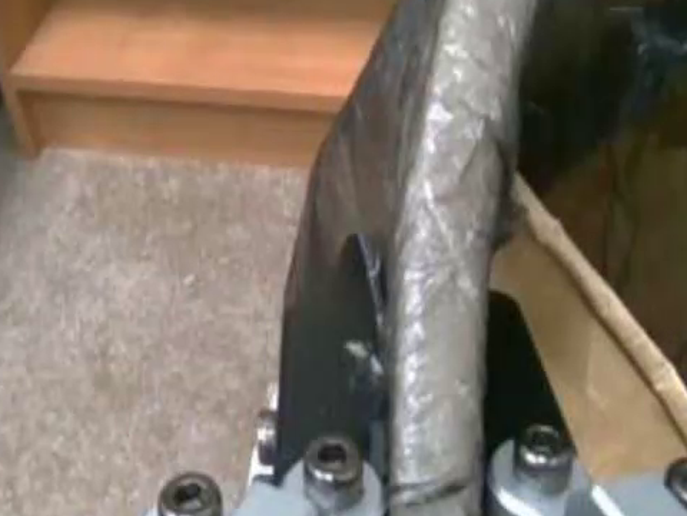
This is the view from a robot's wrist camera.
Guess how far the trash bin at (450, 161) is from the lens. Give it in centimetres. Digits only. 9.9
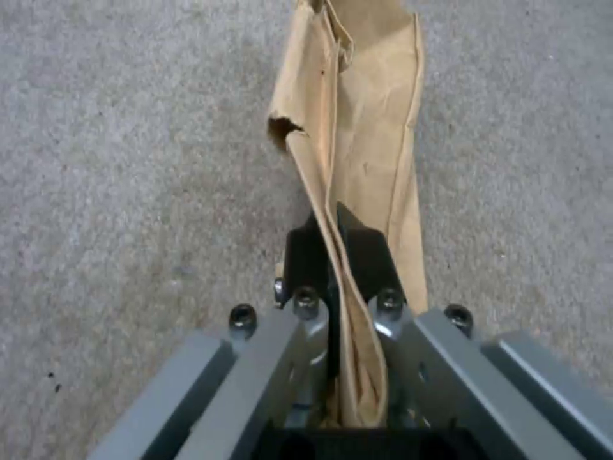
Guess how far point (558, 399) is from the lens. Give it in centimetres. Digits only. 6.4
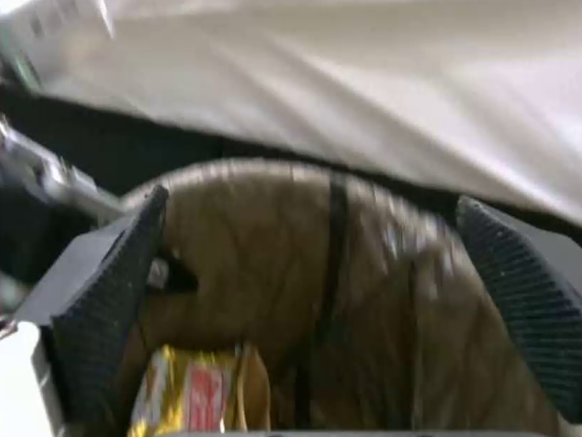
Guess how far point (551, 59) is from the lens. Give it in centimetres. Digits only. 28.0
